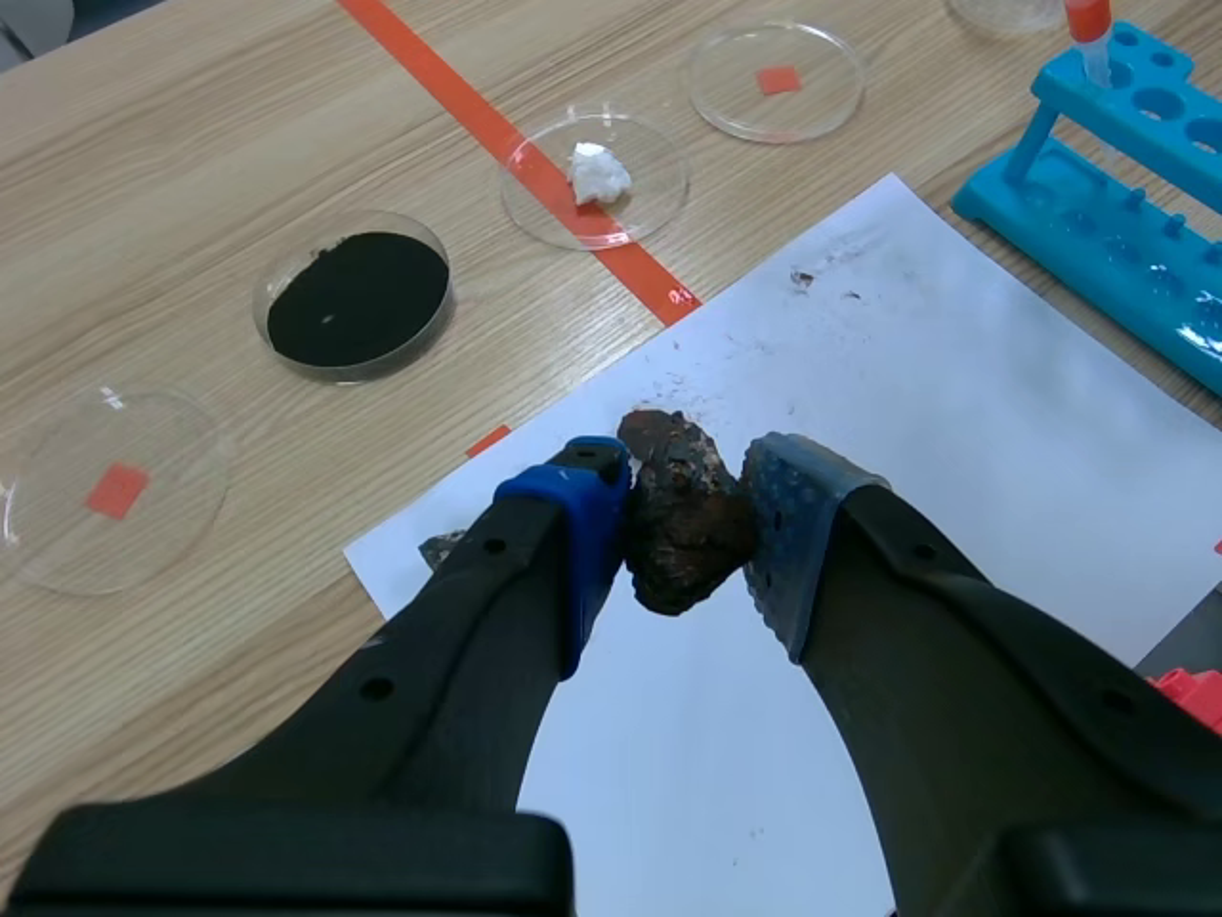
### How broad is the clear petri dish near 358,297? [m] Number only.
0.093

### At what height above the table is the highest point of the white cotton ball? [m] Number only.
0.017

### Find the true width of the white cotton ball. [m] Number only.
0.027

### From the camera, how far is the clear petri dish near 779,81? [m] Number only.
0.391

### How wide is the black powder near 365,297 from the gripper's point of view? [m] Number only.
0.080

